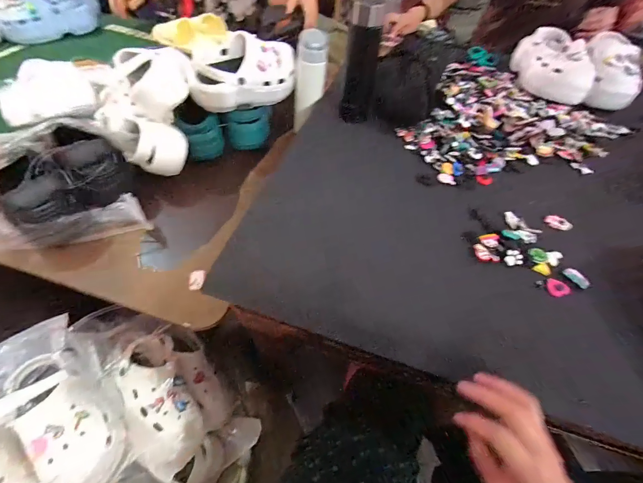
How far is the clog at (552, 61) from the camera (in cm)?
75.1
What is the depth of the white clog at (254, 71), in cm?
65.6
